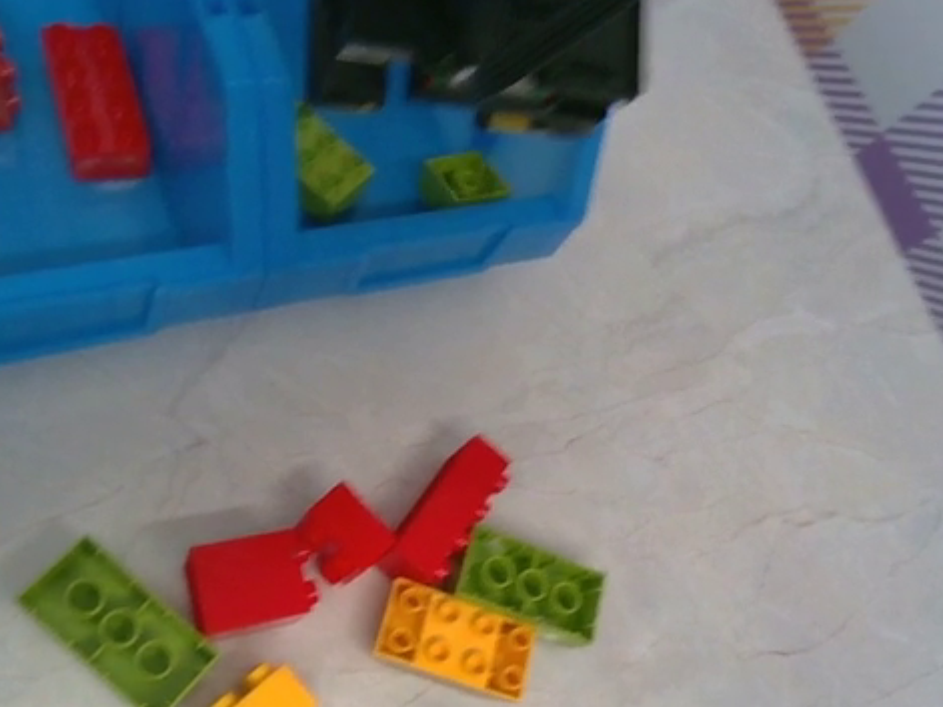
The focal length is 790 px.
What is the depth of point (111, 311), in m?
0.281
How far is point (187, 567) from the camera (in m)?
0.288
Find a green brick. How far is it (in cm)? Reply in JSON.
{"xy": [119, 625], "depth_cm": 27.1}
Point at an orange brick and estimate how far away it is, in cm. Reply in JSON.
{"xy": [455, 641], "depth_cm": 31.0}
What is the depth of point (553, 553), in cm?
33.3
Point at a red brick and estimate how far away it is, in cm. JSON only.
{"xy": [99, 101], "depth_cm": 32.9}
